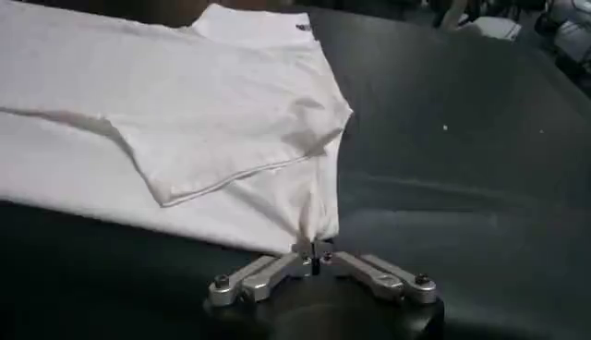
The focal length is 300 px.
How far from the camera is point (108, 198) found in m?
0.22

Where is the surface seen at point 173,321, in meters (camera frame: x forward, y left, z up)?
(0.192, 0.080, -0.094)

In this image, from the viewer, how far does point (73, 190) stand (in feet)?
0.73

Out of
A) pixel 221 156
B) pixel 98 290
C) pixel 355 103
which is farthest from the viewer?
pixel 355 103

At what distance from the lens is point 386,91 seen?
0.41 m

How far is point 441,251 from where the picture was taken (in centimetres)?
24.7

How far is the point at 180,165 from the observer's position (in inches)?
9.51

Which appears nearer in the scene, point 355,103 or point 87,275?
point 87,275

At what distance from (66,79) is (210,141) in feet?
0.62

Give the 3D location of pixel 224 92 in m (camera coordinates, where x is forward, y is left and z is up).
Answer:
(0.328, 0.080, 0.089)

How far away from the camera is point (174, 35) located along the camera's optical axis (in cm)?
41.2

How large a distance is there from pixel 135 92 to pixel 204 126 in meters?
0.10

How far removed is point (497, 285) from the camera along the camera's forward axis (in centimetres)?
23.1

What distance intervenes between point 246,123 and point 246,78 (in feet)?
0.29

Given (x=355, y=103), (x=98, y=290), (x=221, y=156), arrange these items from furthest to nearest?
(x=355, y=103) → (x=221, y=156) → (x=98, y=290)

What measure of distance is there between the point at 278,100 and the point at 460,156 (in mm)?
212

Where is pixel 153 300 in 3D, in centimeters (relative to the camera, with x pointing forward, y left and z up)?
(19.9, 9.6, -8.4)

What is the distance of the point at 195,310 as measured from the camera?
0.648ft

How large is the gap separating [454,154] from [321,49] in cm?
26.9

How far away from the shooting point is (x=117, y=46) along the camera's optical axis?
378 millimetres

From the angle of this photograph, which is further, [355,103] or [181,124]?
[355,103]

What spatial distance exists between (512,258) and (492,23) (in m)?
2.65

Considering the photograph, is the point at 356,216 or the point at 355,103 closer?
the point at 356,216
